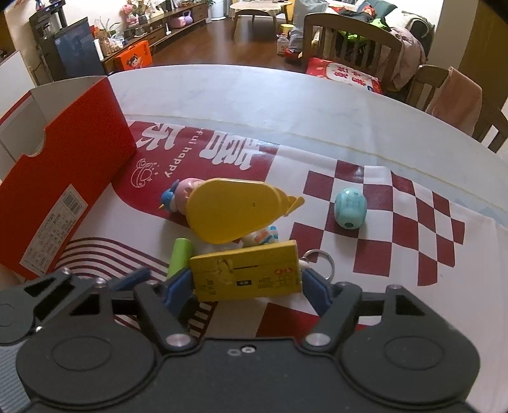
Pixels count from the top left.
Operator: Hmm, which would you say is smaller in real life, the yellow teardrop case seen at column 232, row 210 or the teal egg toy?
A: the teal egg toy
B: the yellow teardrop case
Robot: A
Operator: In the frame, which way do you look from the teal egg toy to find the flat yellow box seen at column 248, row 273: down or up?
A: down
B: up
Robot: A
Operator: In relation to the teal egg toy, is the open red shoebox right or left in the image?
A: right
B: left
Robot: B
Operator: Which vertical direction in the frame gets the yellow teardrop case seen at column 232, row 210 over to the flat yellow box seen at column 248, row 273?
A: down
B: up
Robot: A
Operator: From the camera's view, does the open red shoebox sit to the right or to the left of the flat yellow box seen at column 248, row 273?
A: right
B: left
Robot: B
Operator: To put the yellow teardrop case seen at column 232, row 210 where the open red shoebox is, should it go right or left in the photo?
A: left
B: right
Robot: A
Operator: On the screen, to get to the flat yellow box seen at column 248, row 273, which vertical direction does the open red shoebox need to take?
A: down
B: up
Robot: A
